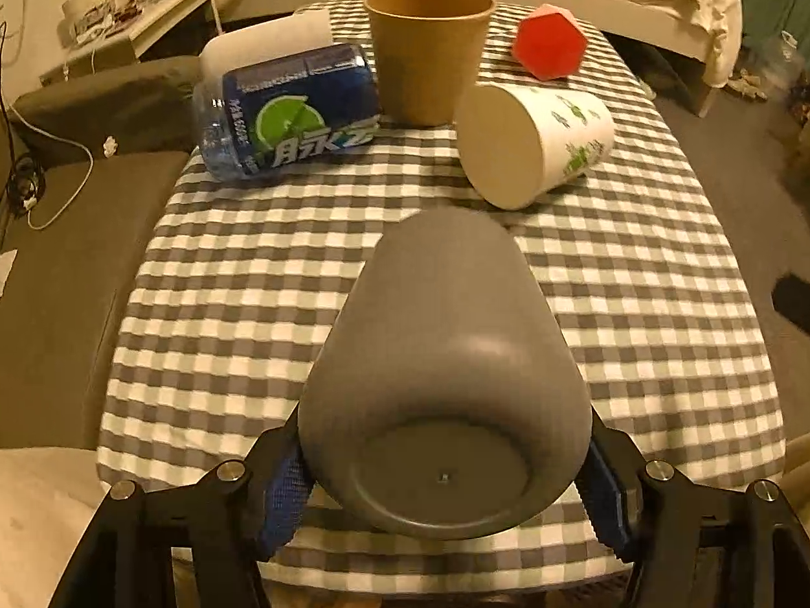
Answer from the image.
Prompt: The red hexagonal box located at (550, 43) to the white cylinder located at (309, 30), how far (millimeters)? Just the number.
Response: 196

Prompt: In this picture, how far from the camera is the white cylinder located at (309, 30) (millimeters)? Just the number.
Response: 224

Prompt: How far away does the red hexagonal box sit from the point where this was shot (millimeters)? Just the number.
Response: 284

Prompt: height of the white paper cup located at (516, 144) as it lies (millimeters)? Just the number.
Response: 67

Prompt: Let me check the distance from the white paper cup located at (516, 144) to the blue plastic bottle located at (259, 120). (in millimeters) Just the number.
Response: 140

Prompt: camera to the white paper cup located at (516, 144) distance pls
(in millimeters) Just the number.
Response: 191

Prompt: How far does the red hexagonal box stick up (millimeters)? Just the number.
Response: 65

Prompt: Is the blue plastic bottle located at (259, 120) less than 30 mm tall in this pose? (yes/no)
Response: No

